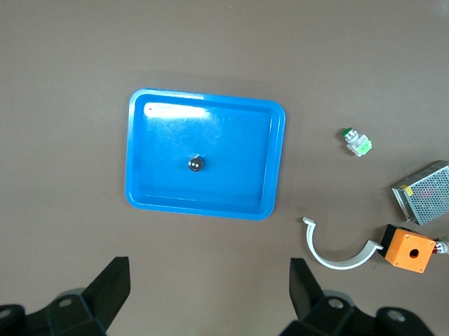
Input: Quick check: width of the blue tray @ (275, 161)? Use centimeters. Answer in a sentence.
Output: Edge to edge, the blue tray @ (275, 161) spans 33.3 centimeters.
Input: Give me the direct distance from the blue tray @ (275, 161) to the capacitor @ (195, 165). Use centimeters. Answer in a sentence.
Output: The blue tray @ (275, 161) and the capacitor @ (195, 165) sit about 17.3 centimeters from each other.
